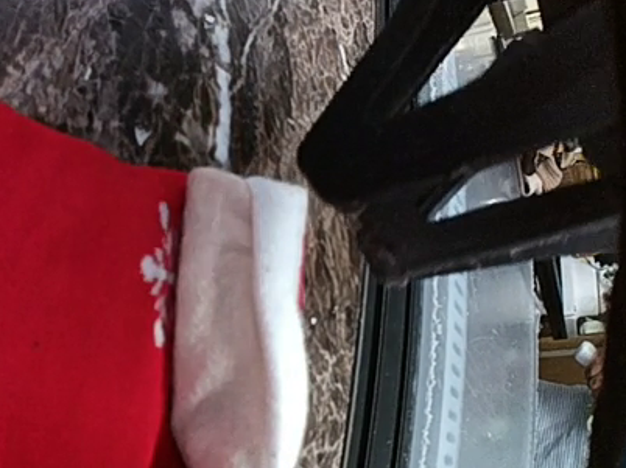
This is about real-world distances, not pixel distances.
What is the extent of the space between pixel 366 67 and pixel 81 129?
50 millimetres

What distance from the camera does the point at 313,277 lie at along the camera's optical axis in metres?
0.146

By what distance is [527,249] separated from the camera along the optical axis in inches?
3.79

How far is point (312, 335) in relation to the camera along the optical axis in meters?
0.142

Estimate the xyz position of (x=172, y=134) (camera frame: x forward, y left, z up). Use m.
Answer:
(0.104, 0.028, 0.020)

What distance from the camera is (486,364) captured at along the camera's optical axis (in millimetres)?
322

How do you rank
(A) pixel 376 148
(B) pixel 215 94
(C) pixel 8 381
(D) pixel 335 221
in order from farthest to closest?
(D) pixel 335 221
(B) pixel 215 94
(A) pixel 376 148
(C) pixel 8 381

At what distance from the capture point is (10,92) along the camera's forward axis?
7.1 cm

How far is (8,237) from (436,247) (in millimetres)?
75

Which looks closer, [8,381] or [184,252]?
[8,381]

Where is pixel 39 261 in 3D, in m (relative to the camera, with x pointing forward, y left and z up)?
(0.063, 0.035, -0.004)

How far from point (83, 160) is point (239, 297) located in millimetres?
34

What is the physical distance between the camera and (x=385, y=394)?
0.182 meters

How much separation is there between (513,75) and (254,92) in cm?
7.5

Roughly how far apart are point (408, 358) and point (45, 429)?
0.167 meters

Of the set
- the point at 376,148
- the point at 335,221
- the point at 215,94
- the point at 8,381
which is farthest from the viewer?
the point at 335,221

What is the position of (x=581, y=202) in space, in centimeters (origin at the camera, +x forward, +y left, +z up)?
(9.2, -5.1, 0.6)

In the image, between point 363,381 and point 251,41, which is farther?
point 363,381

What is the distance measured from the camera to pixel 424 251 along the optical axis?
102 mm

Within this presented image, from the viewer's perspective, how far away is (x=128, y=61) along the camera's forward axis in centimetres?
9.5

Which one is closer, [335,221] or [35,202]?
[35,202]

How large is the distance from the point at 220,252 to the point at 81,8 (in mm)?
52

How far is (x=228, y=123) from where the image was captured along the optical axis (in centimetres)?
12.1
